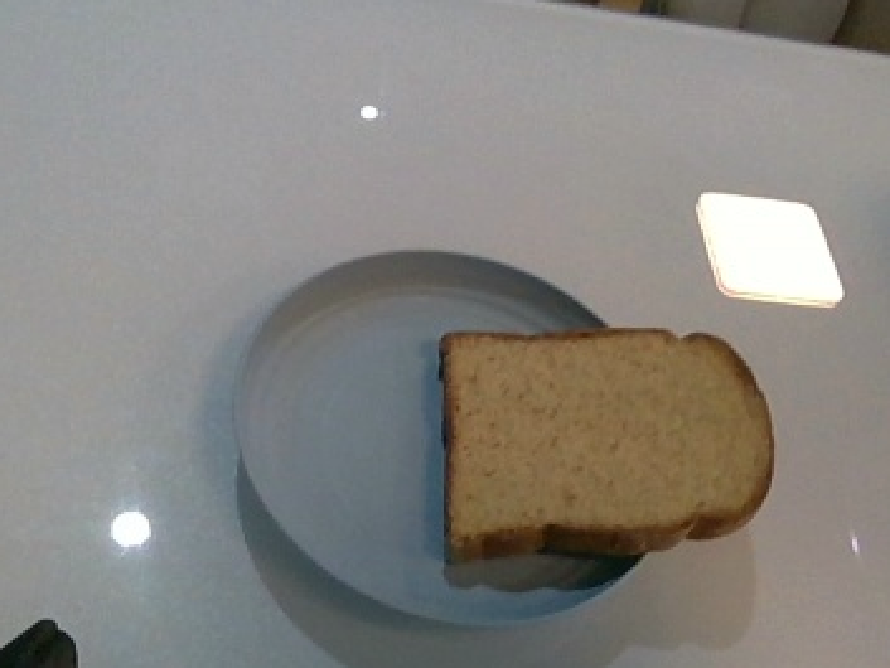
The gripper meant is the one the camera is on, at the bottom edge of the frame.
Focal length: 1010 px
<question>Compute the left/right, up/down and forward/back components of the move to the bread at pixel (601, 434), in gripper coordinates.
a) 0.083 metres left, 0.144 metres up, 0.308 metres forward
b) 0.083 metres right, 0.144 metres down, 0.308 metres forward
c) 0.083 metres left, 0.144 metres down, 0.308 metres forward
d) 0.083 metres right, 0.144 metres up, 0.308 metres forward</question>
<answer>b</answer>
